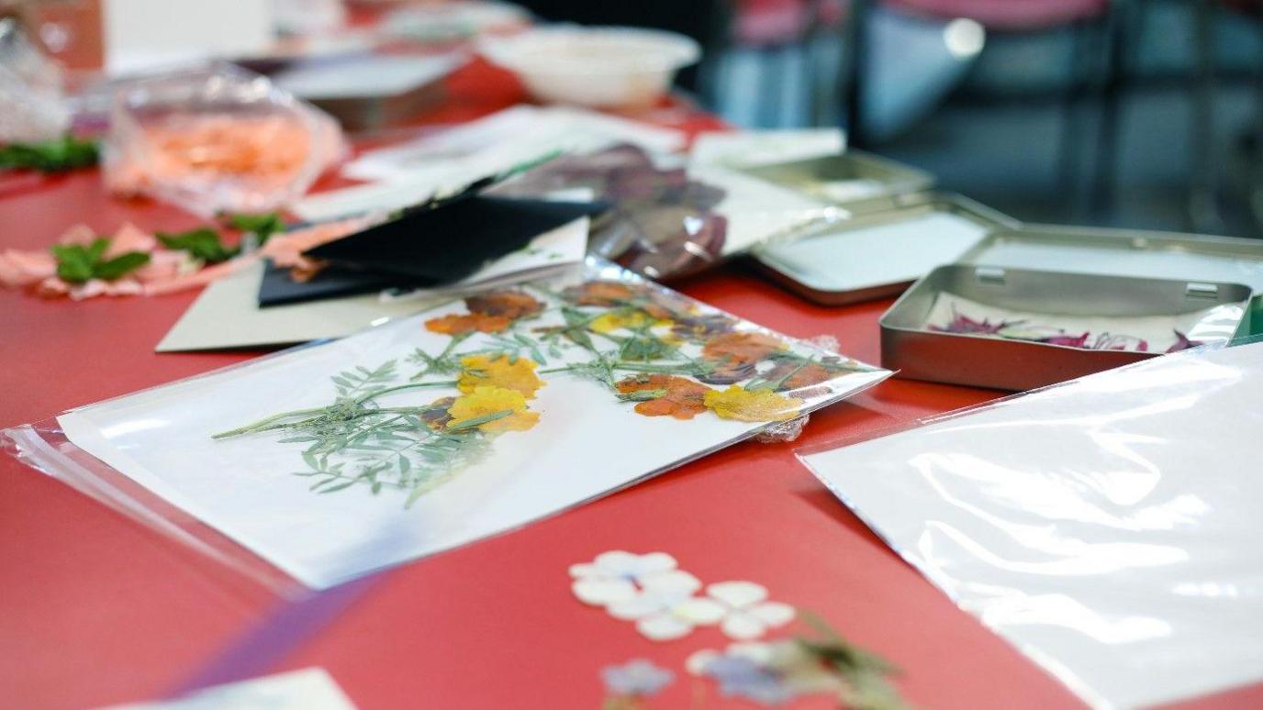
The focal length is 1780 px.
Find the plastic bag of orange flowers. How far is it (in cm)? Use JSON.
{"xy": [217, 141], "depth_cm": 87.7}
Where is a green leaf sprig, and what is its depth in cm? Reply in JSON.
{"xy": [214, 240], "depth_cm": 73.9}
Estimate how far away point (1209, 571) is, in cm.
49.9
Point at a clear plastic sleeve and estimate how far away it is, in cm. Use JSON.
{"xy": [671, 210], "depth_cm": 70.9}
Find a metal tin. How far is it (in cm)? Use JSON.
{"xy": [1031, 297], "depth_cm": 63.0}
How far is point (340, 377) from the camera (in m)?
0.60
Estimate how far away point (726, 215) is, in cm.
70.7
